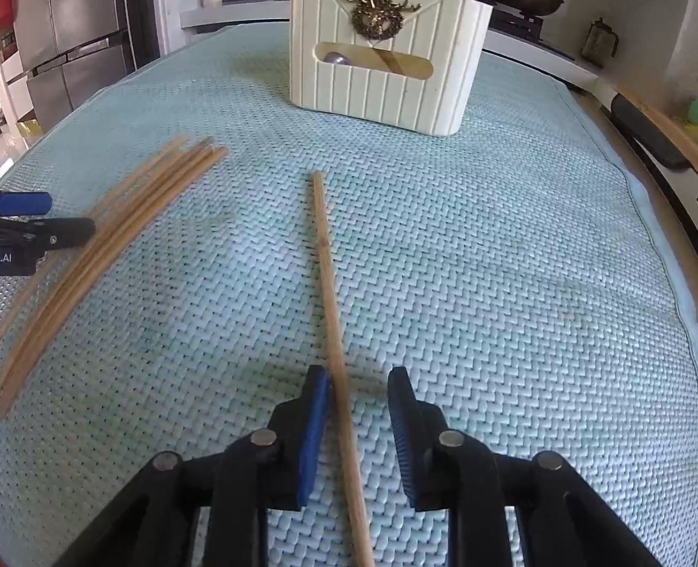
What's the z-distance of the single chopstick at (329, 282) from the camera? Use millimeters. 154 mm, roughly.
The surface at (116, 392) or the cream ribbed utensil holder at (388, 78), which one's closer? The surface at (116, 392), by the look of it.
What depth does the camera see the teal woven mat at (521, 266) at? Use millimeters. About 173 mm.
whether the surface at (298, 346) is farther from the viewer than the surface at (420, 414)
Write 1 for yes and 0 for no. 1
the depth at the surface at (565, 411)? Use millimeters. It's roughly 121 mm from the lens.
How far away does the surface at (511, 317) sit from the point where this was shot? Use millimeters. The camera is 151 mm from the surface at (511, 317).
